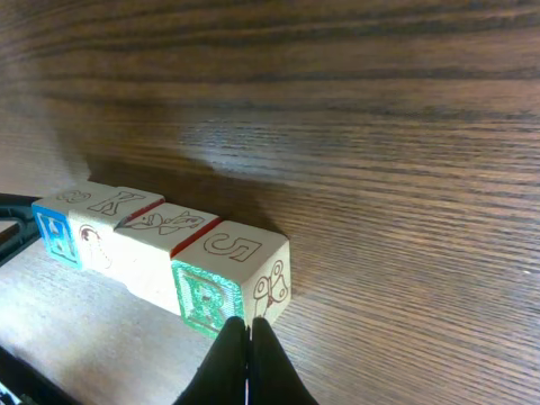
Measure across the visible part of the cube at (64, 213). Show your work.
Actual size ≈ 3.7 cm
Opposite edges: (48, 253), (78, 183)
Apparent size = sqrt((78 - 48)^2 + (253 - 183)^2) = 76 px
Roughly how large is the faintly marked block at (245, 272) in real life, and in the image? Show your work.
Actual size ≈ 4.0 cm
Opposite edges: (175, 287), (289, 264)
Apparent size = sqrt((289 - 175)^2 + (287 - 264)^2) = 116 px
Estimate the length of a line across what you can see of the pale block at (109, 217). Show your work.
Actual size ≈ 3.7 cm
Opposite edges: (81, 259), (129, 188)
Apparent size = sqrt((129 - 81)^2 + (259 - 188)^2) = 86 px
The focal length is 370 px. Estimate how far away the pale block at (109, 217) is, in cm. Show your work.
Distance from the camera = focal length * actual size / apparent size = 370 * 3.7 / 86 = 15.9 cm
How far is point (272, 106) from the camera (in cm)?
11.4
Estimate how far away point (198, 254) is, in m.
0.12
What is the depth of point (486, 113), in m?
0.08
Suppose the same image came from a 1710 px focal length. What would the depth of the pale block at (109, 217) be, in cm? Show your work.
Distance from the camera = focal length * actual size / apparent size = 1710 * 3.7 / 86 = 73.6 cm
